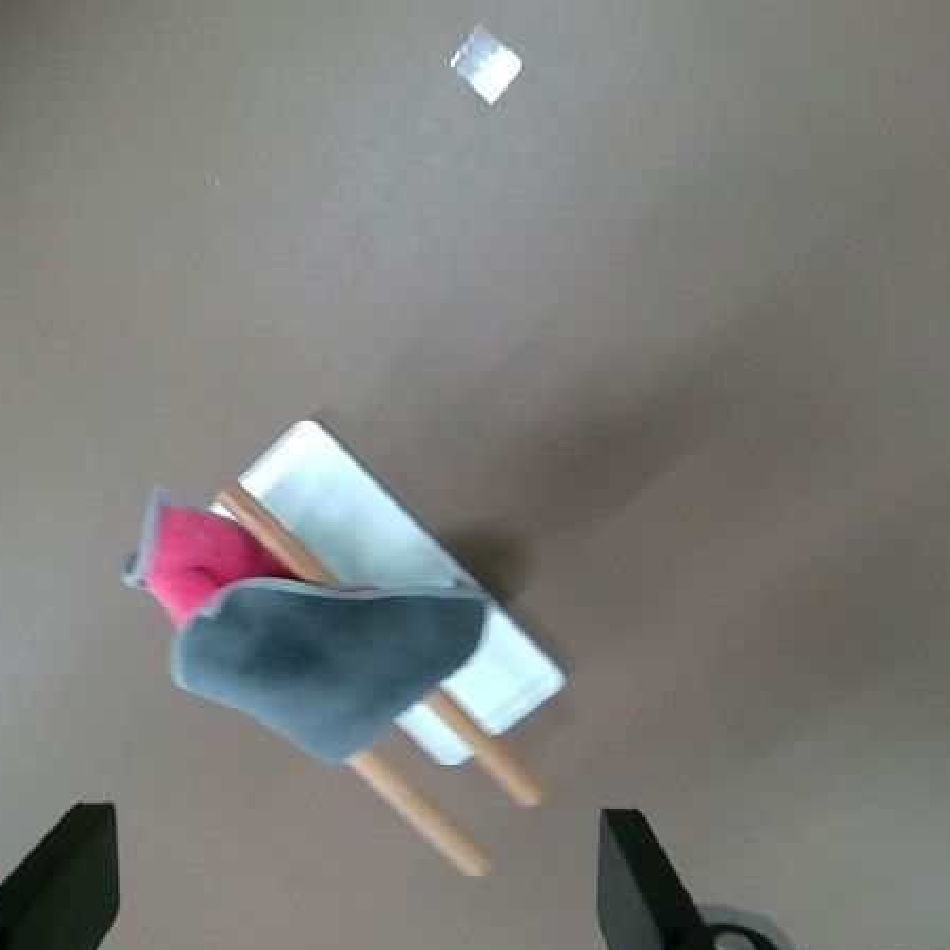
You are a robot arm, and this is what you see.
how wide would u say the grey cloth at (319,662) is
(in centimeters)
Around 8.5 cm.
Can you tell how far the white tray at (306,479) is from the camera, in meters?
Around 0.513 m.
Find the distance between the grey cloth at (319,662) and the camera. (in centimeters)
Around 39.6 cm.
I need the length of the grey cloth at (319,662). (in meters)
Around 0.133 m.
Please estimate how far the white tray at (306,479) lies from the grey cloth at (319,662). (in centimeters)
Around 15.1 cm.
